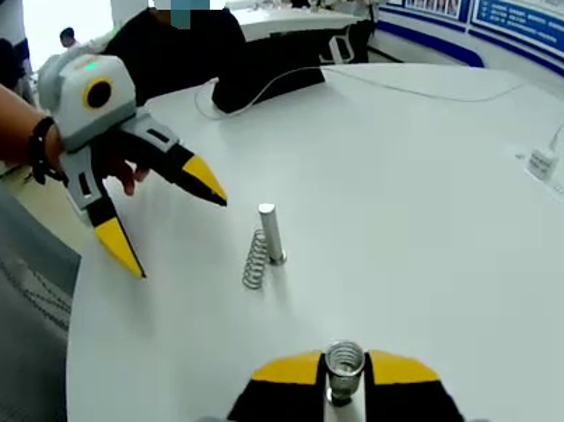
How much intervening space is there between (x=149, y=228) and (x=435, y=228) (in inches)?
11.33

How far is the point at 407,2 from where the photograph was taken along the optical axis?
2.624 meters

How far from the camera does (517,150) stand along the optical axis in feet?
1.126

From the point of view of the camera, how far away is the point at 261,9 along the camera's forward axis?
2826 millimetres

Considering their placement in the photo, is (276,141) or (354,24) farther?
(354,24)

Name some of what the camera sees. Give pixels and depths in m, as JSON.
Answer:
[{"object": "gripped spring", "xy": [343, 358], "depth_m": 0.118}]

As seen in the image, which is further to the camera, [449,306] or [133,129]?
[133,129]

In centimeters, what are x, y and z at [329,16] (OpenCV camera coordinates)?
(26.7, -141.0, 177.8)

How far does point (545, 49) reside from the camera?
1227 millimetres

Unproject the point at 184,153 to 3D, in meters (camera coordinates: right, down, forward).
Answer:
(-0.084, -0.048, 0.237)

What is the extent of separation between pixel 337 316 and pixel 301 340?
3.2cm

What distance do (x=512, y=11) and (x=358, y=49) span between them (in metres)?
1.352

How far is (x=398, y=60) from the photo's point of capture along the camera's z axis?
3261 mm

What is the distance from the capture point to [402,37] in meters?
3.001

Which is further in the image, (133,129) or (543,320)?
(133,129)

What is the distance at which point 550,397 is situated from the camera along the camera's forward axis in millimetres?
110

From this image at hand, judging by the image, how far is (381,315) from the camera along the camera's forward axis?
195 mm

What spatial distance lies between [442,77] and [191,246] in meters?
0.689
